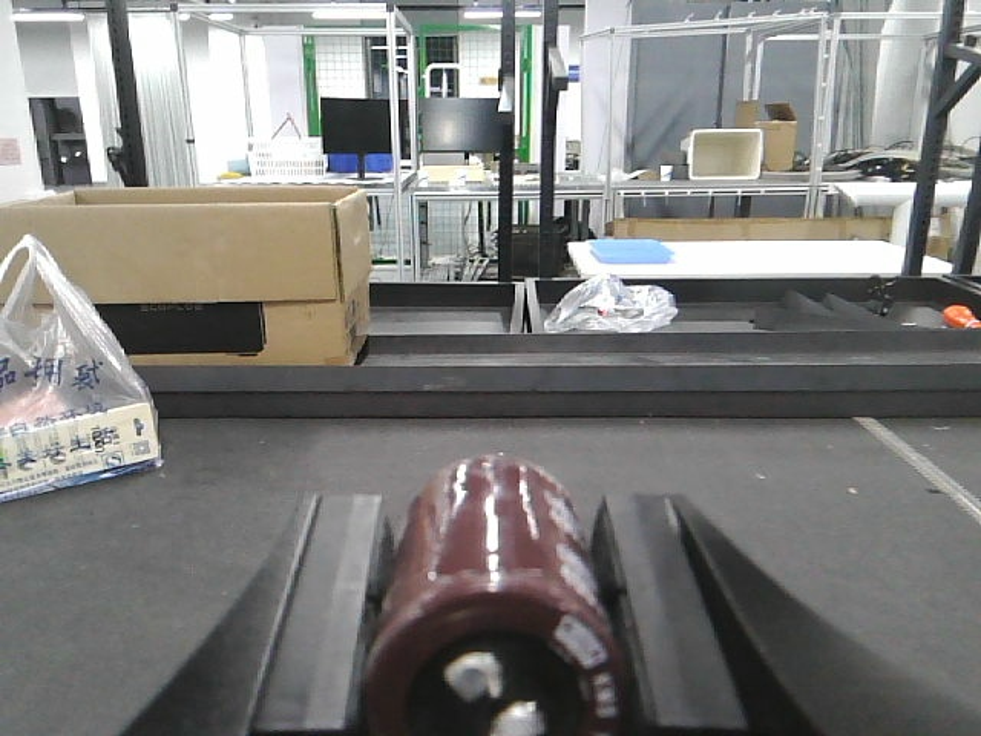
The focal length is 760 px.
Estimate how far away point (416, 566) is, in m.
0.094
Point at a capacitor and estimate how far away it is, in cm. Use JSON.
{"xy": [495, 644], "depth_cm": 8.6}
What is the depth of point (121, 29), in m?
1.837
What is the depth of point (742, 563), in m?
0.096
